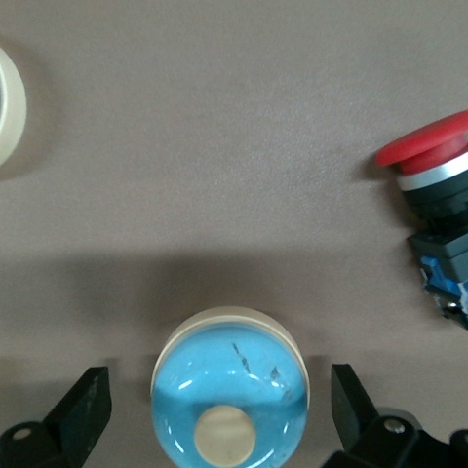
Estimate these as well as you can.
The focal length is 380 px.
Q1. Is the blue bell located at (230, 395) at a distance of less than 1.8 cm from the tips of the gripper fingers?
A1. No.

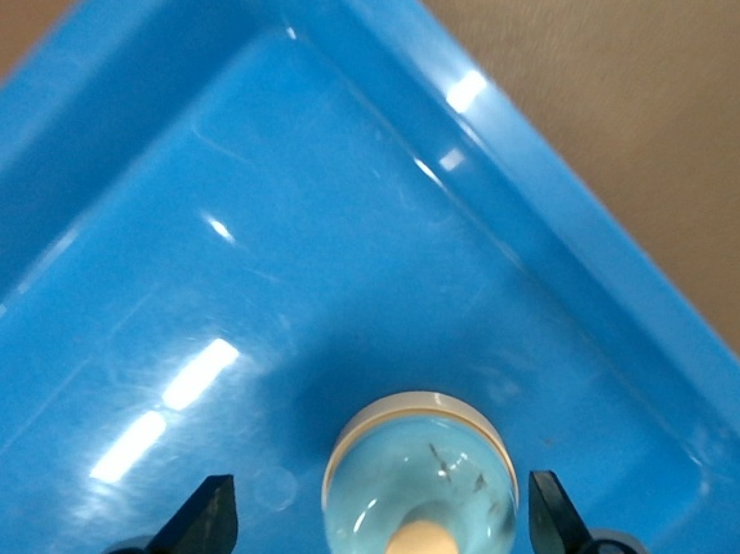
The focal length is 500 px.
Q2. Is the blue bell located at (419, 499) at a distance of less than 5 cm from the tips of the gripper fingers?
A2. Yes.

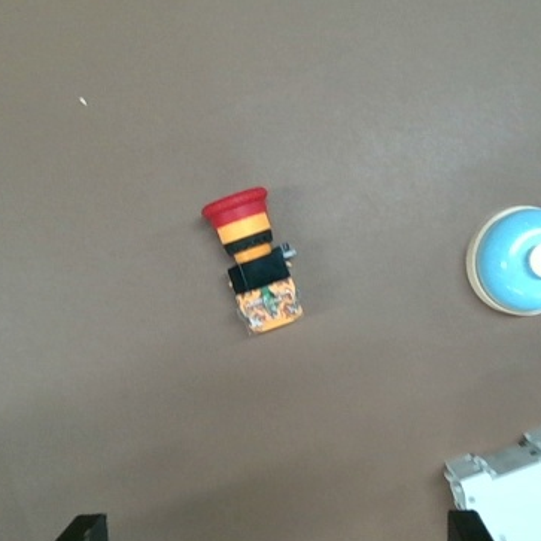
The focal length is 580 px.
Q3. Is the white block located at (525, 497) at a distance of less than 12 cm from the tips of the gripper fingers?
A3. No.

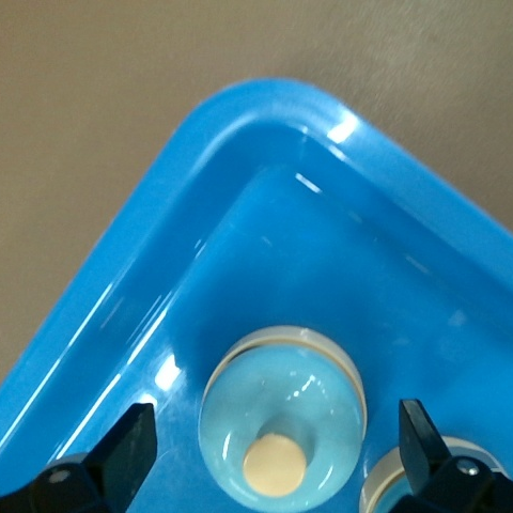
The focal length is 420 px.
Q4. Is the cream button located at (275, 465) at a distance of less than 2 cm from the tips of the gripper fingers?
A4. No.

